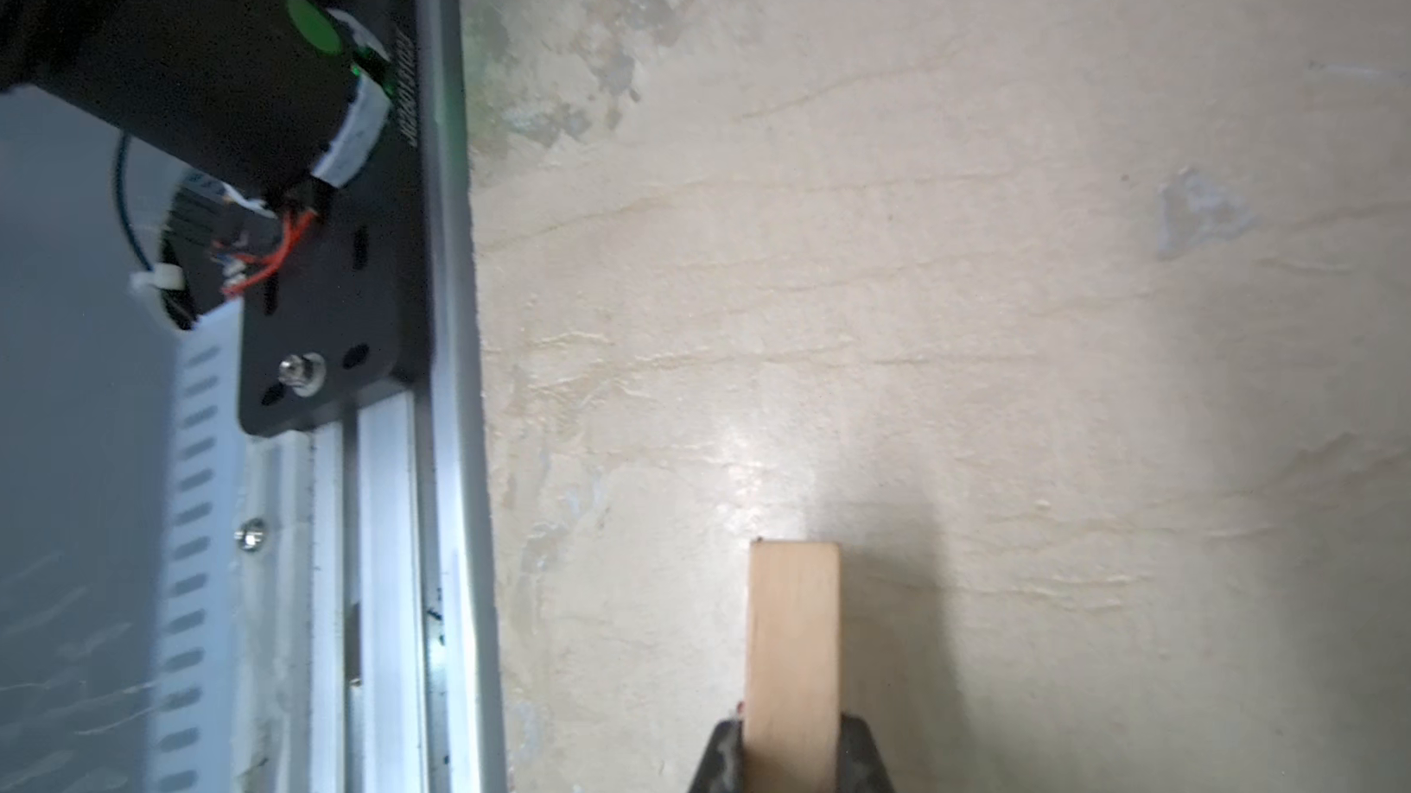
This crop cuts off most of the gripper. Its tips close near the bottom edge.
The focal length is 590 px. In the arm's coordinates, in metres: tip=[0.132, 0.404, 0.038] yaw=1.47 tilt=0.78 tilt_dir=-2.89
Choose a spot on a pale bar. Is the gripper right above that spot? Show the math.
Pale bar: pixel (791, 629)
Where the gripper would land: (782, 763)
Error right in the picture ≈ 0.004 m
Error up in the picture ≈ 0.020 m
Picture right, in the arm's axes = (cos(yaw), sin(yaw)) = (cos(1.47), sin(1.47)) = (0.101, 0.995)
Picture up, in the arm's axes = (-sin(yaw), cos(yaw)) = (-0.995, 0.101)
Move = error right * picture right + error up * picture up = 0.004 * (0.101, 0.995) + 0.020 * (-0.995, 0.101) = (-0.019, 0.006) m
Goal = tip + move = (0.132, 0.404) + (-0.019, 0.006) = (0.113, 0.410) m
Distance to move = sqrt((-0.019)^2 + 0.006^2) = 0.01992 m
Lined up (within 0.02 m)? 0.01992 < 0.02, so yes
